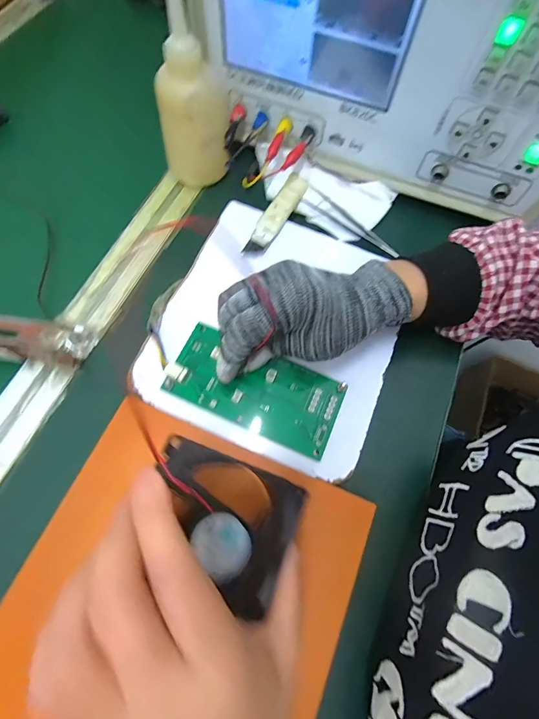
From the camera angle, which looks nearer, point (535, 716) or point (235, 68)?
point (535, 716)

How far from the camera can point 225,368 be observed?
0.255 metres

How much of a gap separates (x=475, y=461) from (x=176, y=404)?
213 mm

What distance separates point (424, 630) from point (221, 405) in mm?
186

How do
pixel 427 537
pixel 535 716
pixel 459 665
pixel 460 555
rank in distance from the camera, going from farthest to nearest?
pixel 427 537
pixel 460 555
pixel 459 665
pixel 535 716

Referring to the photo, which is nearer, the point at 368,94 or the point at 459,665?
the point at 459,665

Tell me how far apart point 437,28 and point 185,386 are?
324 mm

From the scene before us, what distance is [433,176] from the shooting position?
35.0 cm

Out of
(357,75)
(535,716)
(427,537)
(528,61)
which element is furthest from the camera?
(357,75)

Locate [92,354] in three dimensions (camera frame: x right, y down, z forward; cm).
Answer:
(-15.2, -0.5, 31.4)

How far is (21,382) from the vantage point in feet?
0.983

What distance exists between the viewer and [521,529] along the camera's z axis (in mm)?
184

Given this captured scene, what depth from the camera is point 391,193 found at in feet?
1.219

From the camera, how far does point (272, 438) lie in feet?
0.910

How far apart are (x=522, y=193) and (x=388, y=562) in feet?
1.131

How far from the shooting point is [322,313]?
0.240m

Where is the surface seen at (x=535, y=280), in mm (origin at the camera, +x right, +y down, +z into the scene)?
(200, -59, 274)

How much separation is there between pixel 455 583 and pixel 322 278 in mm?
192

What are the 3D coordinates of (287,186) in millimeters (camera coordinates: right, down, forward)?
(18, -178, 374)

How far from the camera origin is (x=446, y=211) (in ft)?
1.216

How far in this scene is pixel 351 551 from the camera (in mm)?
244

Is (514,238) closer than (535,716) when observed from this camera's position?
No

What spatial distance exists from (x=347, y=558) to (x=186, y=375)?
0.174 metres
